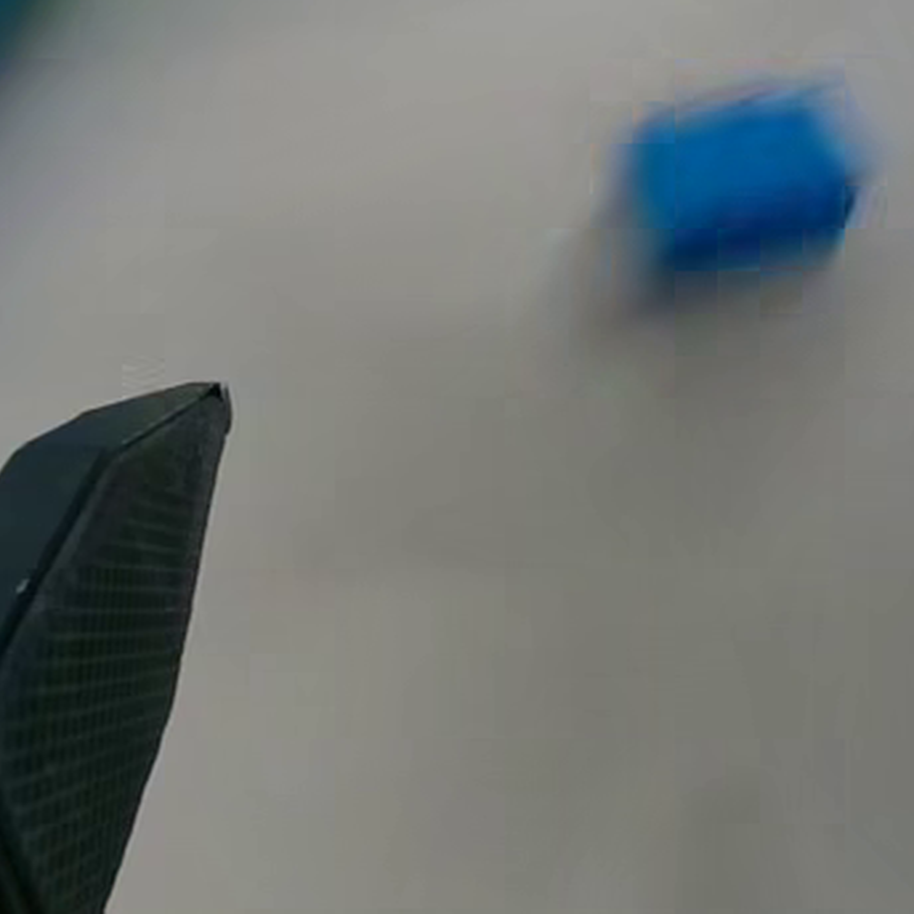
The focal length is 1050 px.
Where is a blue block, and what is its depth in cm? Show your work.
Location: (745, 182)
Opposite edges: (634, 203), (856, 160)
Span in the image = √((856 - 634)² + (203 - 160)²) = 226 px
Physical span ≈ 3.3 cm
Distance = focal length · physical span / span in the image = 1050 · 3.3 / 226 = 15.3 cm
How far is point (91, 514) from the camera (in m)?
0.07
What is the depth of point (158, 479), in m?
0.08
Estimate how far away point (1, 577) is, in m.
0.06
